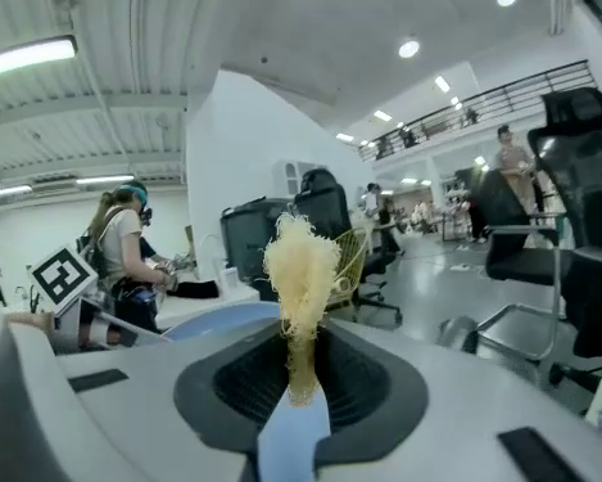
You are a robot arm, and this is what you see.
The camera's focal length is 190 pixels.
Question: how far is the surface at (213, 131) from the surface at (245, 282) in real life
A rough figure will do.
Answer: 1.4 m

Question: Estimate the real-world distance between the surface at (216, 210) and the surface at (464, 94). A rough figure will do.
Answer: 6.4 m

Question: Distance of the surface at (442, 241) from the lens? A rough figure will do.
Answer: 3.6 m

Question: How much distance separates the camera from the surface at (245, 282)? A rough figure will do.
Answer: 1.5 m

